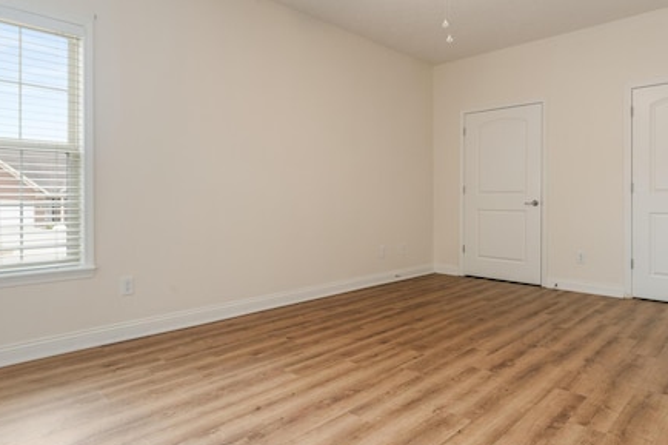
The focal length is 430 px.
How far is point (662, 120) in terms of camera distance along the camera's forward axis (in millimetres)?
4287

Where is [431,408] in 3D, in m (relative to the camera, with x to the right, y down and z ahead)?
(0.48, 0.91, 2.16)

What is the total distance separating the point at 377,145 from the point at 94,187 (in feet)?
10.4

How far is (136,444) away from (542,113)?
506 cm

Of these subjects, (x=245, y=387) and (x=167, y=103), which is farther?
(x=167, y=103)

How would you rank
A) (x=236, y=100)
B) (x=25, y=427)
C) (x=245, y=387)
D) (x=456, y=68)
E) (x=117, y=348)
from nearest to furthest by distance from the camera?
(x=25, y=427) → (x=245, y=387) → (x=117, y=348) → (x=236, y=100) → (x=456, y=68)

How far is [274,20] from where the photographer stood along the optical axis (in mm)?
3929

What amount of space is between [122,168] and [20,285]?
38.3 inches

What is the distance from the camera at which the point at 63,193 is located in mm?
2830

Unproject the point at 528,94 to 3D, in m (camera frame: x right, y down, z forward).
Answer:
(2.30, -1.52, 5.10)

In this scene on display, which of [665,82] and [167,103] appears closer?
[167,103]

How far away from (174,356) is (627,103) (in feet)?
15.9

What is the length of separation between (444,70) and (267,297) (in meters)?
3.94

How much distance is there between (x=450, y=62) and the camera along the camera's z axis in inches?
226

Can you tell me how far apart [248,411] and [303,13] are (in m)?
3.64

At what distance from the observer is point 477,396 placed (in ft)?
7.54

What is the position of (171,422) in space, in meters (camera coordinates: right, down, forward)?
(-0.75, 0.92, 2.00)

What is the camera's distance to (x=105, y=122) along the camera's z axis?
294 centimetres

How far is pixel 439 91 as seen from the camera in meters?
5.88

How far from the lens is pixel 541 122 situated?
16.5 feet

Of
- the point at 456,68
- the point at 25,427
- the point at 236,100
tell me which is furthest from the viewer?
the point at 456,68

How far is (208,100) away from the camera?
11.4 ft

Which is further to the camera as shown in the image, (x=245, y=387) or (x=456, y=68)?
(x=456, y=68)
